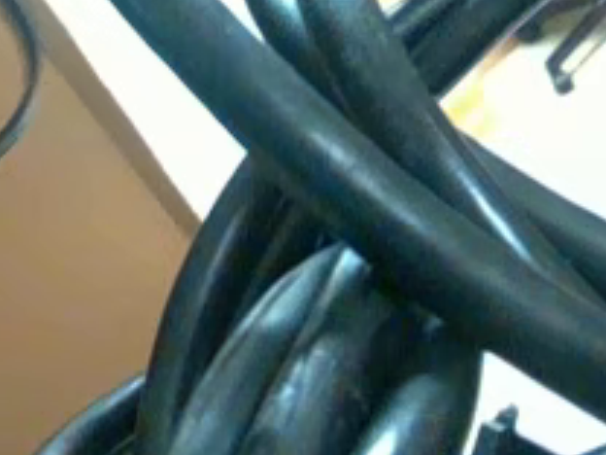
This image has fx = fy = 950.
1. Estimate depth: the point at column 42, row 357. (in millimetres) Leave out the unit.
796
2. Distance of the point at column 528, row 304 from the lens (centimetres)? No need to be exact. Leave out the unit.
7
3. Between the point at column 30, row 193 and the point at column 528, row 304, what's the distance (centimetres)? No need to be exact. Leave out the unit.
74
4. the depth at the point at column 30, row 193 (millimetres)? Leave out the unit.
767
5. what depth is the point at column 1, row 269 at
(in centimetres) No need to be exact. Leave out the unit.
77
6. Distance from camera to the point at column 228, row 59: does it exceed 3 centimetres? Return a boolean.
True
